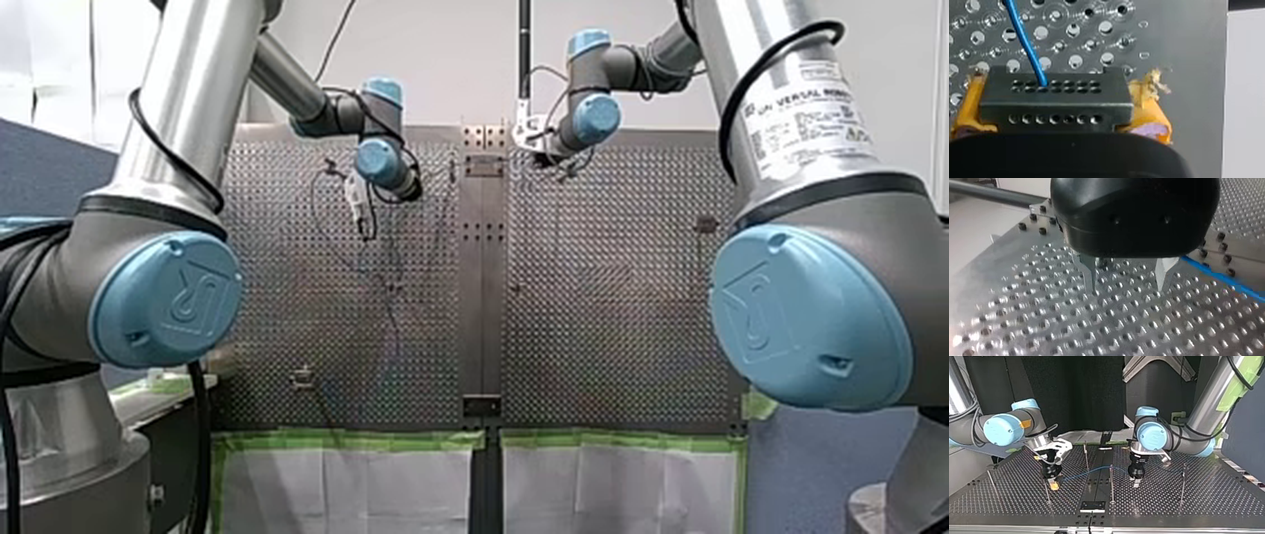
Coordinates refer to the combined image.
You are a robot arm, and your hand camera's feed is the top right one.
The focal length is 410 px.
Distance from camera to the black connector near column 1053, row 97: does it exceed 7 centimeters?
yes
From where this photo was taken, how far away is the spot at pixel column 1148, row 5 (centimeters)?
24.7 centimeters
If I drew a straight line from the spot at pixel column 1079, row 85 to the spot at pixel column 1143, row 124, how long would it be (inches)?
0.9 inches
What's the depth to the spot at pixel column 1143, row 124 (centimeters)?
12.5 centimeters
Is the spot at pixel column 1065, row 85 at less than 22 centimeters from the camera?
yes
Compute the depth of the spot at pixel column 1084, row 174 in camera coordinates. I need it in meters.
0.079 meters
